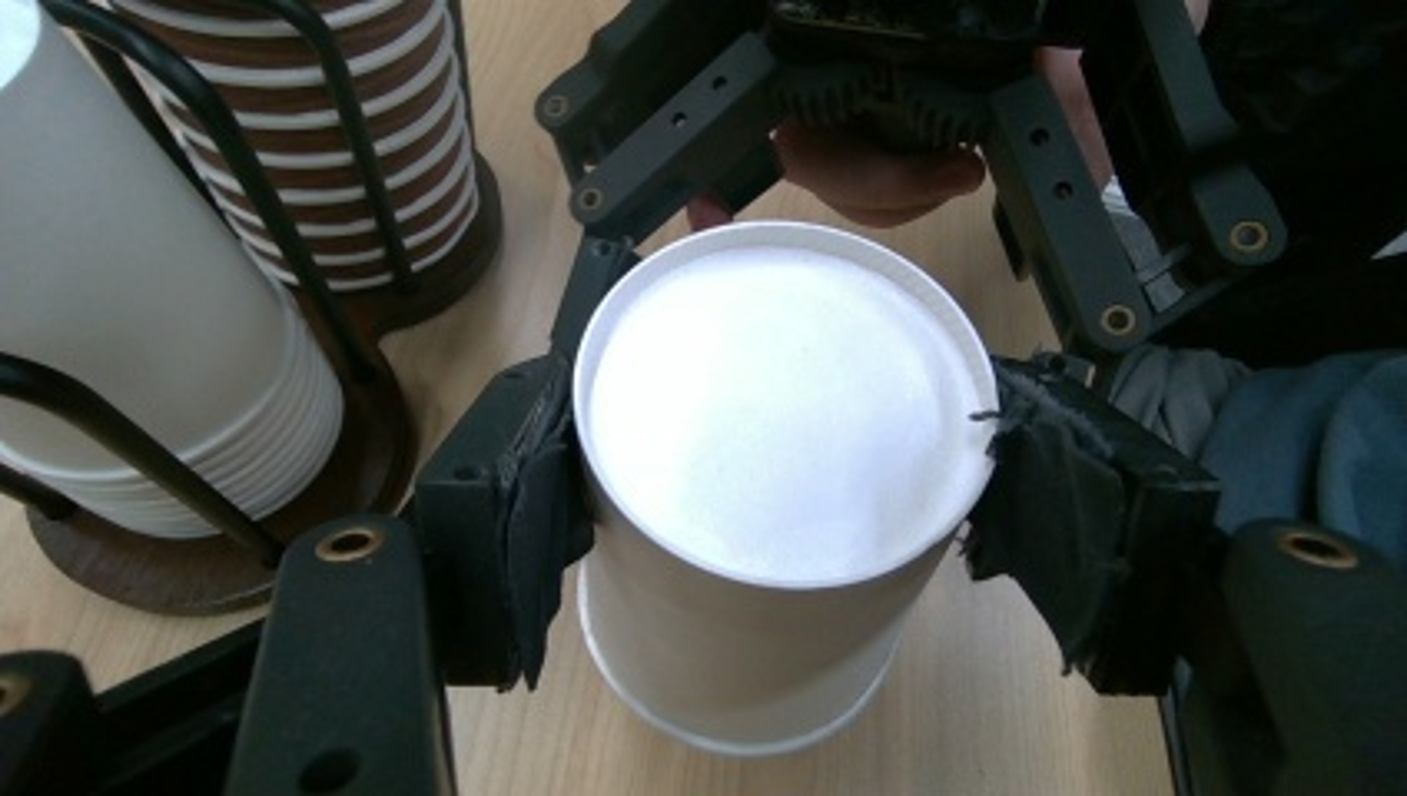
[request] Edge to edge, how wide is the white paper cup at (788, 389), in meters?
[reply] Somewhere near 0.047 metres.
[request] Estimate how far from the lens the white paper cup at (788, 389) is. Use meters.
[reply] 0.097 metres.
